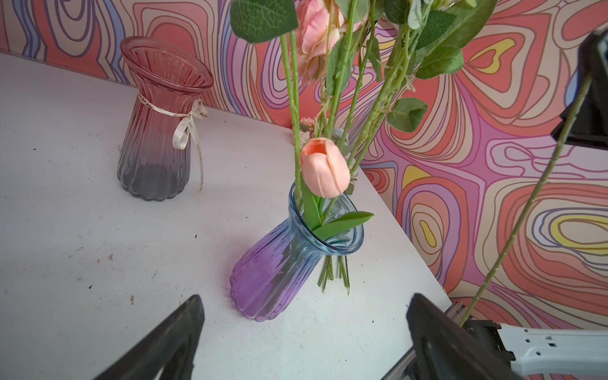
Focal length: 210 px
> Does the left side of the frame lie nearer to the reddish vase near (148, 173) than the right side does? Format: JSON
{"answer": "yes"}
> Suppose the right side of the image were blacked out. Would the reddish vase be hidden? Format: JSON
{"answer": "no"}
